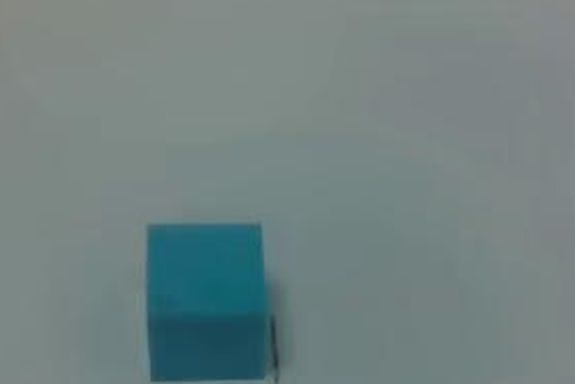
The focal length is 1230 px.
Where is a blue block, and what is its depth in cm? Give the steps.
Location: (206, 281)
Edge pixels: (205, 225), (209, 378)
Span in the image = sqrt((209 - 205)^2 + (378 - 225)^2) = 153 px
True span: about 5.4 cm
Depth = focal length * true span / span in the image = 1230 * 5.4 / 153 = 43.4 cm
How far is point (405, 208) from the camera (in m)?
0.496
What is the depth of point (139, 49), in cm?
54.8
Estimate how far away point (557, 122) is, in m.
0.531
